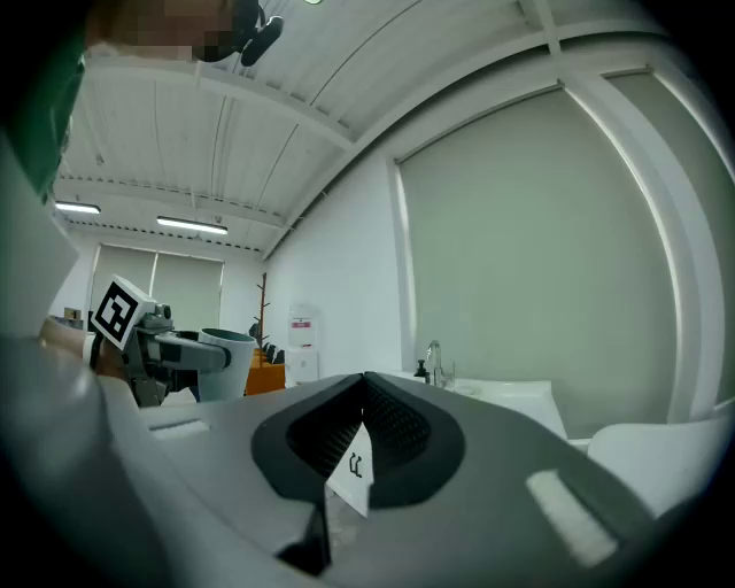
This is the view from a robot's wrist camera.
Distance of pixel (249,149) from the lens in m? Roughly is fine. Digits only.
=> 1.5
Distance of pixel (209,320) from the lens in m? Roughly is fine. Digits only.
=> 3.7
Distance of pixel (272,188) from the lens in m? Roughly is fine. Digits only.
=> 2.3
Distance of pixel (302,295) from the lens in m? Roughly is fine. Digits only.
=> 2.4
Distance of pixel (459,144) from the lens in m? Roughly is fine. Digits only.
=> 1.0
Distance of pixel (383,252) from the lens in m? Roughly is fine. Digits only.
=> 1.4
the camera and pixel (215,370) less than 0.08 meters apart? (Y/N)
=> N.
